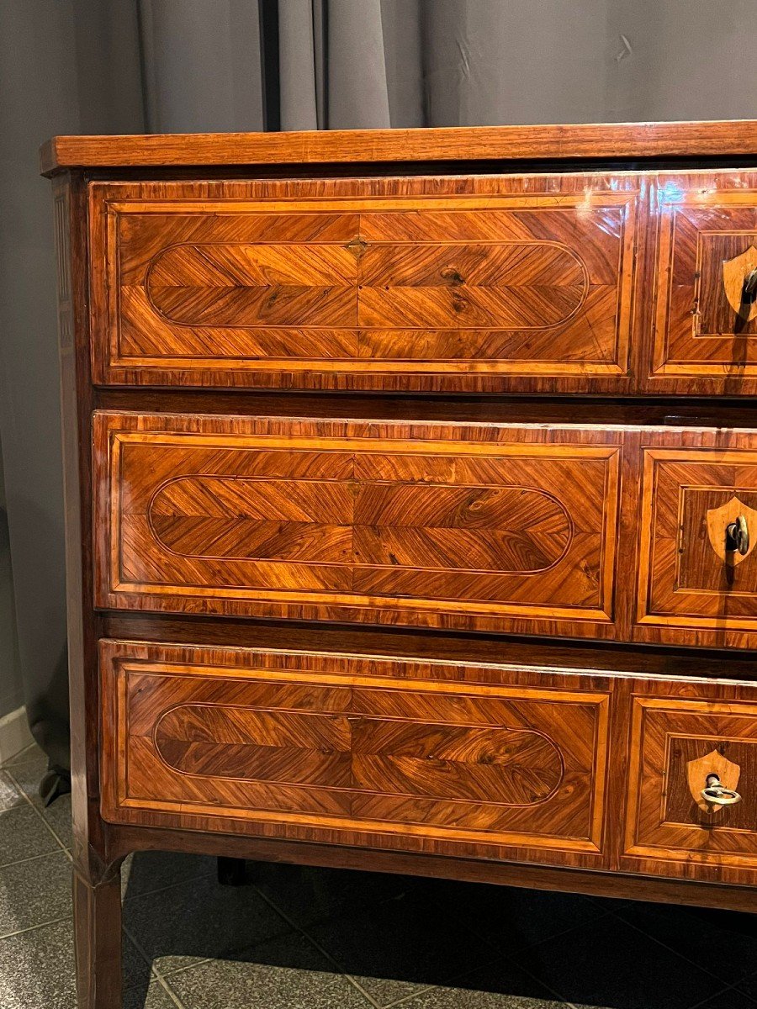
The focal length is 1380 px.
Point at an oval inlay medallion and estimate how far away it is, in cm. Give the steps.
Location: (360, 525)
Endpoints: (148, 513), (569, 534)
Size in pixels = √((569 − 148)² + (534 − 513)²) = 422 px
Real size ≈ 38.0 cm
Depth = focal length × real size ÷ size in pixels = 1380 × 38.0 ÷ 422 = 124.3 cm
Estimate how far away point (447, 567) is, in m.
1.237
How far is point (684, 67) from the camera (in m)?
1.634
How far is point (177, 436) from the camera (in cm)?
126.1
